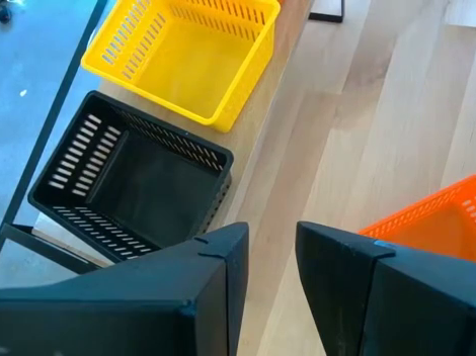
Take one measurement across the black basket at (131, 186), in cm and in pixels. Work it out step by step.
Physical size ≈ 11.7 cm
Opposite edges: (96, 248), (168, 125)
Size in pixels = √((168 - 96)² + (248 - 125)²) = 143 px
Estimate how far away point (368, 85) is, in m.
0.430
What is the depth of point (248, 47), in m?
0.321
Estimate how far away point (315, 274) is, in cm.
8.9
